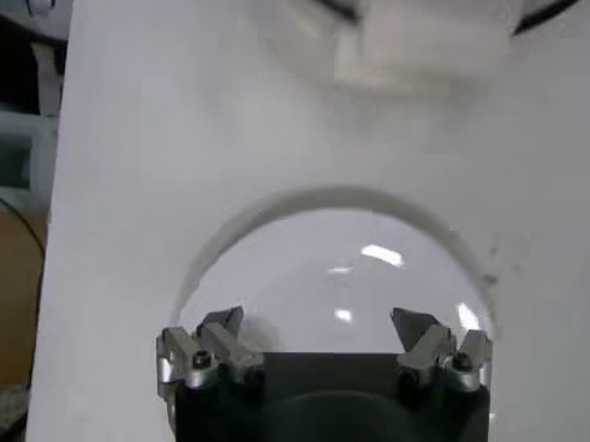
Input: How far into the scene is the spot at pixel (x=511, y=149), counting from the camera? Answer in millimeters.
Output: 405 mm.
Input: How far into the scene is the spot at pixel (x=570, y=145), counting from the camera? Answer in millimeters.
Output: 408 mm.
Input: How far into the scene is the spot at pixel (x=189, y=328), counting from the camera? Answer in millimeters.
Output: 357 mm.
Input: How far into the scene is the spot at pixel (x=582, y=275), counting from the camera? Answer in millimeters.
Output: 407 mm.
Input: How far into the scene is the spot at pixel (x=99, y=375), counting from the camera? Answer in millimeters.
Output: 383 mm.
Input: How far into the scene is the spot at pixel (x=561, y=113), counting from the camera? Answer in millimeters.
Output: 408 mm.
